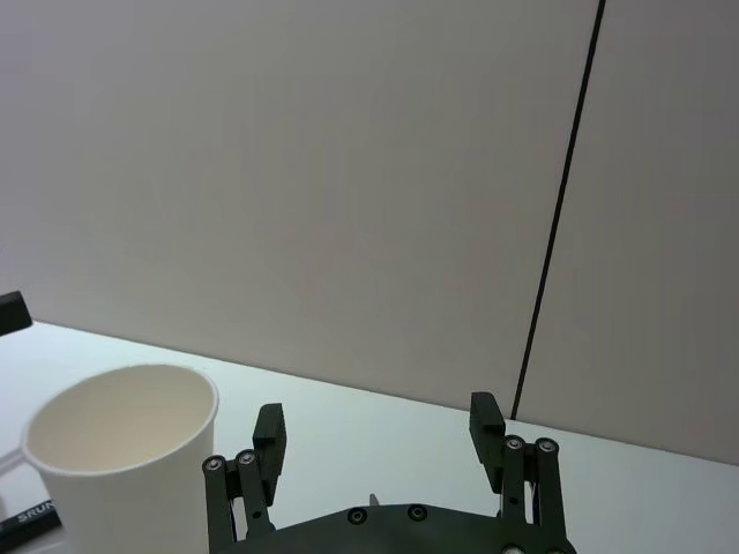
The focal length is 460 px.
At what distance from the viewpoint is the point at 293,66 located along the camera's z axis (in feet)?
1.17

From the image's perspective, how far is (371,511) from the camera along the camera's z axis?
10.4 cm

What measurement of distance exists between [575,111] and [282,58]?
0.22m

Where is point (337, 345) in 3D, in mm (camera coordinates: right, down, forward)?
(-27, 66, 443)

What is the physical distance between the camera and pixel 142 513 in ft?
0.72

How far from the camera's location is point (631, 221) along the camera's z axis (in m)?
0.33

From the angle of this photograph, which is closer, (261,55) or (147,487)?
(147,487)

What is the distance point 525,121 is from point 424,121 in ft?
0.24

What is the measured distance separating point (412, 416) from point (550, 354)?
0.440 feet

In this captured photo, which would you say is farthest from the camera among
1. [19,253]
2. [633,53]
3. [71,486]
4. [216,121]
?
[19,253]

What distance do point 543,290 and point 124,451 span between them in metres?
0.32

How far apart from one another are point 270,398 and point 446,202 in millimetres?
245

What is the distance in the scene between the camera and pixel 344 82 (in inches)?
13.76

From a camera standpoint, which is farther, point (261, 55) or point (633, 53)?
point (261, 55)

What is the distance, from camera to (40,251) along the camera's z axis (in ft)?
1.68

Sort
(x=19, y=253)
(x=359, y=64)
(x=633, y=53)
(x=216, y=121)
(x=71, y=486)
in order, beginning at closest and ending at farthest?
1. (x=71, y=486)
2. (x=633, y=53)
3. (x=359, y=64)
4. (x=216, y=121)
5. (x=19, y=253)

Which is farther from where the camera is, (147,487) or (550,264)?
(550,264)

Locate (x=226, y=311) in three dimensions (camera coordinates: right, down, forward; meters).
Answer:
(-0.142, 0.035, 0.467)

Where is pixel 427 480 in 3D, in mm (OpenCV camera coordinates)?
(49, 160, 357)

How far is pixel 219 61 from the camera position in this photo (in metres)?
0.37

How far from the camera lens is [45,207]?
19.15 inches

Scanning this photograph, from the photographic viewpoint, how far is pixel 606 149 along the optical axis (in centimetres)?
31.4

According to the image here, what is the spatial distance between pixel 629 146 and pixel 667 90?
3.8 centimetres
